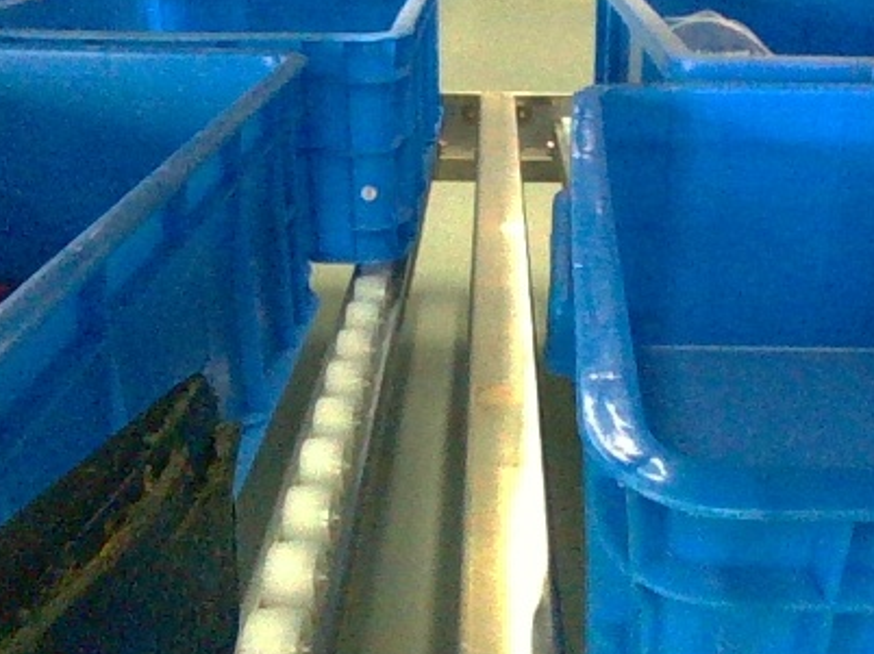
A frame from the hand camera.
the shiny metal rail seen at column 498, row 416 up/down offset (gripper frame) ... 26 cm down.
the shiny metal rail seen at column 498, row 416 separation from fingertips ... 38 cm.
